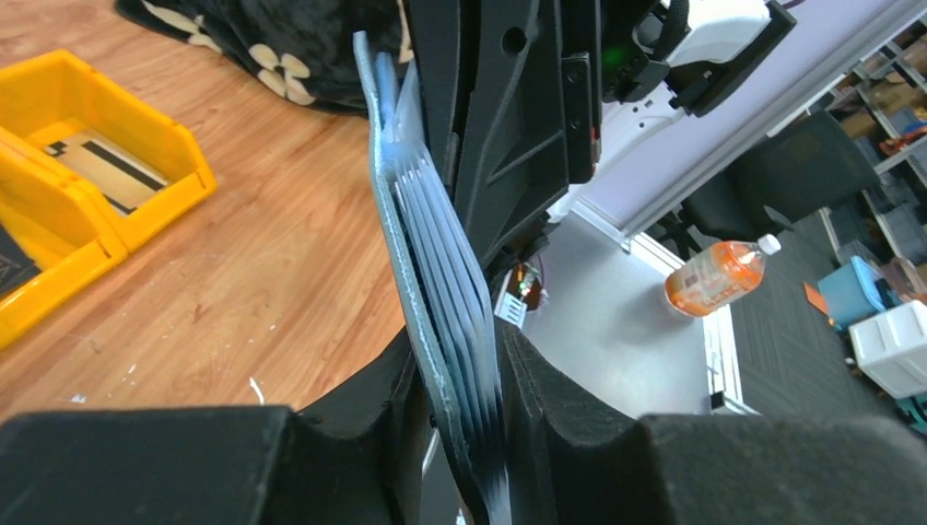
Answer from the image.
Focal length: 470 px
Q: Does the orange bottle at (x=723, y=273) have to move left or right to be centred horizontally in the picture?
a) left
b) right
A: a)
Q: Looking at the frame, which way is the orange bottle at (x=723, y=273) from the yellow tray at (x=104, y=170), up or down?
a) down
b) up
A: a)
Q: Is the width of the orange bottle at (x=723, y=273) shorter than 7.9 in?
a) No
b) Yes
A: b)
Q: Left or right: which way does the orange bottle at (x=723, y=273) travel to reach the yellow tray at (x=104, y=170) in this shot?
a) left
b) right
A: a)
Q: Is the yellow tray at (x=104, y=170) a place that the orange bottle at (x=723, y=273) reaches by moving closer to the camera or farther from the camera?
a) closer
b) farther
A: a)
